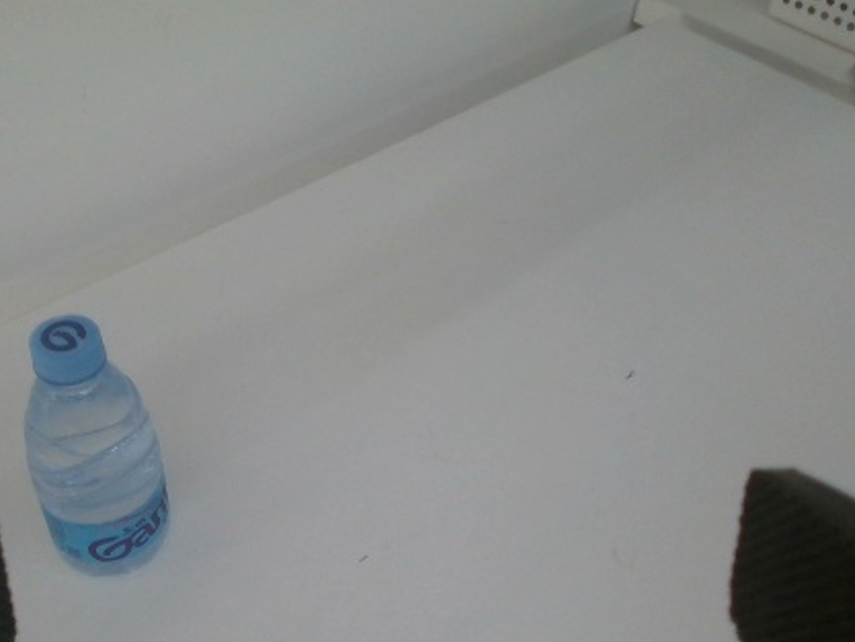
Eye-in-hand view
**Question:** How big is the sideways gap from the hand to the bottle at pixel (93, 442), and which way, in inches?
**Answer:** Left by 4.6 in.

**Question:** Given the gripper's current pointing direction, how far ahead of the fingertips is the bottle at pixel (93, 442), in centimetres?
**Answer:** About 29.3 cm.

